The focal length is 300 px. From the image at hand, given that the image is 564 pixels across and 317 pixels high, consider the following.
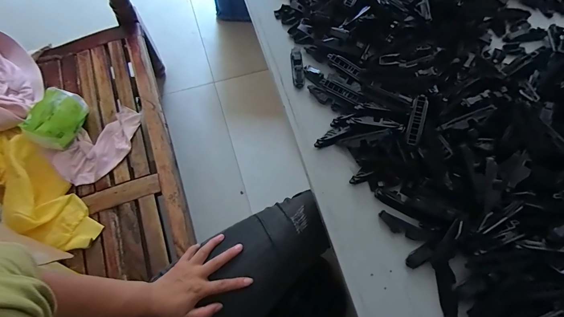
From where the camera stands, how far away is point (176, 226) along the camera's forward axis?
2.294ft

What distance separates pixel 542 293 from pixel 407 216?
6.76 inches

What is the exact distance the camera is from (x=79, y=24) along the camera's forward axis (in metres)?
1.64

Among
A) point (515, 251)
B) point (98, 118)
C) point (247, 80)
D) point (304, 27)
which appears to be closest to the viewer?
point (515, 251)

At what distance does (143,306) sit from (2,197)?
531 mm

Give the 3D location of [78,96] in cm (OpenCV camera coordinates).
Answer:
(-53.6, -16.2, 79.7)

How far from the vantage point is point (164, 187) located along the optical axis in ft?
2.38

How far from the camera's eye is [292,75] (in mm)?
516

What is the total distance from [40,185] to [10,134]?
14.7cm

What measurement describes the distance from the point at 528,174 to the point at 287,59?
396mm

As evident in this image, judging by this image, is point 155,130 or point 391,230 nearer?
point 391,230

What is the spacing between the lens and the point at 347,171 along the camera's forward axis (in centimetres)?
46.4

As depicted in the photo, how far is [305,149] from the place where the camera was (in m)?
0.48

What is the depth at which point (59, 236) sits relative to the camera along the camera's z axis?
0.68m

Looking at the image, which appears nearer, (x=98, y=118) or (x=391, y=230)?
(x=391, y=230)

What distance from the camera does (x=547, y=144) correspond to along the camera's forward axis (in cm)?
38.6

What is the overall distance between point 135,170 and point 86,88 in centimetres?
31.1

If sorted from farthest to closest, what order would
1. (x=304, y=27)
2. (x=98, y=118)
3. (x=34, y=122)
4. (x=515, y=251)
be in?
(x=98, y=118) > (x=34, y=122) > (x=304, y=27) > (x=515, y=251)

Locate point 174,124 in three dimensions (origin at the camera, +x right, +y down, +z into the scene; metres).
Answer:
(-0.404, -0.126, 1.134)

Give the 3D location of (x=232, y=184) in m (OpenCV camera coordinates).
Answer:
(-0.172, 0.092, 1.056)

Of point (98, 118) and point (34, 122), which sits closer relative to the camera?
point (34, 122)

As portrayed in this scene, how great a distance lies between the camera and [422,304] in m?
0.40

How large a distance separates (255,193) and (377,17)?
0.69 m
